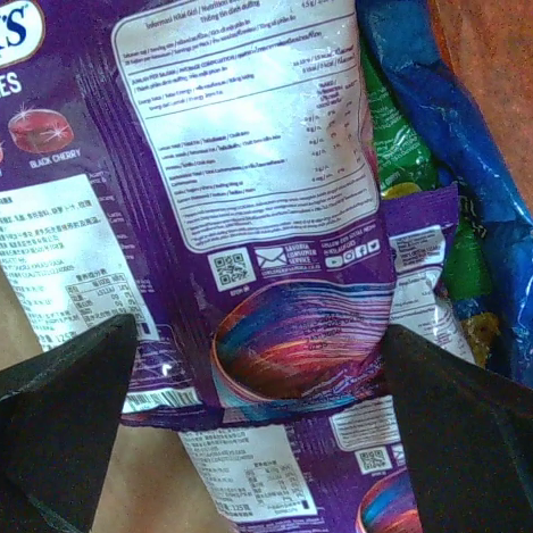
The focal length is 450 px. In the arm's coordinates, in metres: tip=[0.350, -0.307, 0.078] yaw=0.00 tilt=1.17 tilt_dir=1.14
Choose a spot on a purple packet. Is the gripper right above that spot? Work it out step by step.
Purple packet: pixel (164, 159)
Going straight down, the gripper lands at: (258, 332)
Offset right in the picture ≈ -0.047 m
Offset up in the picture ≈ 0.043 m
Picture right, in the arm's axes = (cos(yaw), sin(yaw)) = (cos(0.00), sin(0.00)) = (1.000, 0.000)
Picture up, in the arm's axes = (-sin(yaw), cos(yaw)) = (0.000, 1.000)
Move = offset right * picture right + offset up * picture up = -0.047 * (1.000, 0.000) + 0.043 * (0.000, 1.000) = (-0.047, 0.043) m
New position = tip + move = (0.350, -0.307) + (-0.047, 0.043) = (0.303, -0.264) m
Distance to move = sqrt((-0.047)^2 + 0.043^2) = 0.064 m
Lined up (within 0.02 m)? 0.064 >= 0.02, so no
